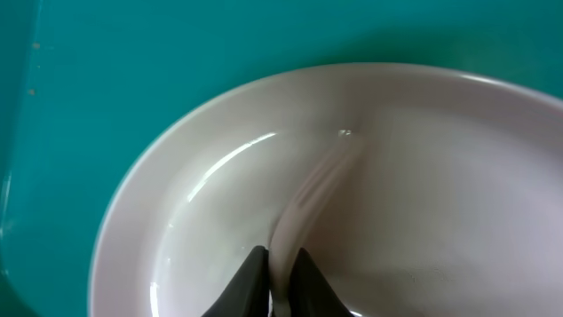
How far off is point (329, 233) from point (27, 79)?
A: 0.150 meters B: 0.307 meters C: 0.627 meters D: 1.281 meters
A
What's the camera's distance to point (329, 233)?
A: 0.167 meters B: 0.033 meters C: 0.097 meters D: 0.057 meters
C
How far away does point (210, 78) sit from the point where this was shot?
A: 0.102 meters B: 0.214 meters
A
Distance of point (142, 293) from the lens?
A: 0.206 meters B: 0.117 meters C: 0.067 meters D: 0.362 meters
B
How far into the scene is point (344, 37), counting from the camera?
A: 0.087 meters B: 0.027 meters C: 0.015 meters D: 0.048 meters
A
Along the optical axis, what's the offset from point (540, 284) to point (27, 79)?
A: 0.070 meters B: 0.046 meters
B
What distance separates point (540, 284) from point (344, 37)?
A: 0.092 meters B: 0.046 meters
A
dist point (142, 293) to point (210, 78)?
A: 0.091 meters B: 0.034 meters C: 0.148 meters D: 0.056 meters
A
